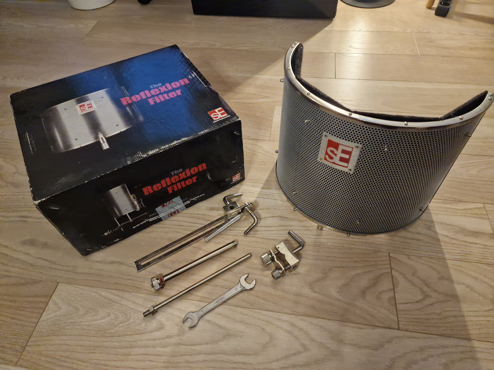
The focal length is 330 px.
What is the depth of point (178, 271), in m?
0.702
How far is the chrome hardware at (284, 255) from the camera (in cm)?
72.4
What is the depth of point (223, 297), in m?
0.672
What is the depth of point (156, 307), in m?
0.685
